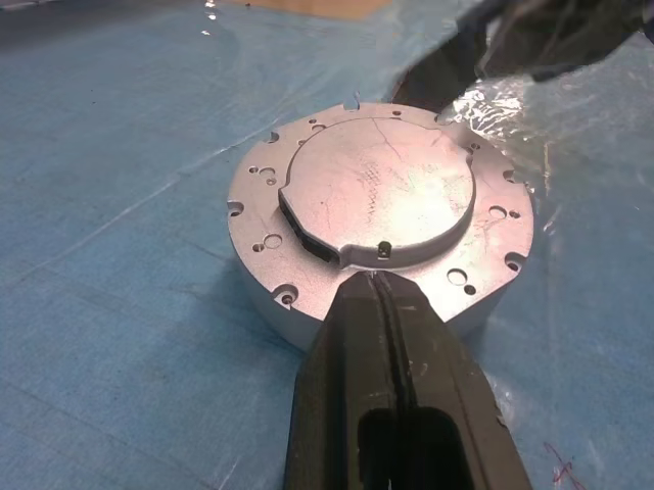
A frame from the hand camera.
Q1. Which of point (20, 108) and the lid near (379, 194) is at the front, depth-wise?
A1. lid near (379, 194)

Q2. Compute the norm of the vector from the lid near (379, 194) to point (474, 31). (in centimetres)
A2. 8.9

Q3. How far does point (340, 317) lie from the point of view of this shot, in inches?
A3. 2.9

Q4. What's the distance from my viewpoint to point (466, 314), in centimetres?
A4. 10.7

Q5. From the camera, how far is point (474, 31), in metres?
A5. 0.156

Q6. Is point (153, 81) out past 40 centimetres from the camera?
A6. no

